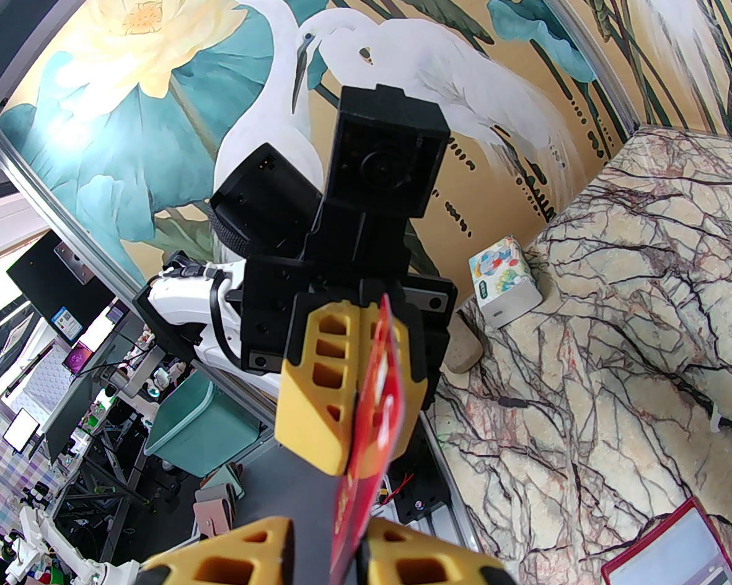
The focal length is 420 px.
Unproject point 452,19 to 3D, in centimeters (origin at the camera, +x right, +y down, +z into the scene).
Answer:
(16.9, -49.5, 61.9)

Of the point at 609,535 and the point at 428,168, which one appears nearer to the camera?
the point at 428,168

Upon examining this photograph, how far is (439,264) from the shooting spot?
0.774m

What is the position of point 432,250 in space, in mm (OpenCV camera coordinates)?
(123, -77, 763)

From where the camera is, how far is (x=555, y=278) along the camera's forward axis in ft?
1.945

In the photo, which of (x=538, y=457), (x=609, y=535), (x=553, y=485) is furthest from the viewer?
(x=538, y=457)

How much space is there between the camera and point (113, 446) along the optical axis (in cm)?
314.1

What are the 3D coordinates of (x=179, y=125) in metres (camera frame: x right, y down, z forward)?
(-0.315, -0.290, 0.621)

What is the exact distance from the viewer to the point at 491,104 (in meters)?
0.685

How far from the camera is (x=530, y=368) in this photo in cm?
50.5

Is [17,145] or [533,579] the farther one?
[17,145]

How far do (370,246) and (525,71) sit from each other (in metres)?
0.693

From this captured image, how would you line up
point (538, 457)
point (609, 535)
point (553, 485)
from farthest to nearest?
point (538, 457)
point (553, 485)
point (609, 535)

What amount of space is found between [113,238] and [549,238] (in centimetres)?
79.0

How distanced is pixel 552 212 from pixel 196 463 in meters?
0.975

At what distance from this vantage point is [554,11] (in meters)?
0.616

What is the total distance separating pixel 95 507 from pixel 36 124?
11.001ft

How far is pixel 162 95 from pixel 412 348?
678 millimetres

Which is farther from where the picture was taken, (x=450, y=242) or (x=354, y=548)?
(x=450, y=242)

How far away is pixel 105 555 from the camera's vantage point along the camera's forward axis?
2201 mm

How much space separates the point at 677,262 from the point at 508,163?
0.394 metres

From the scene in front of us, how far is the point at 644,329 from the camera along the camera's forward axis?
0.403 metres

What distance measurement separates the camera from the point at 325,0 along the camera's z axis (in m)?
0.581
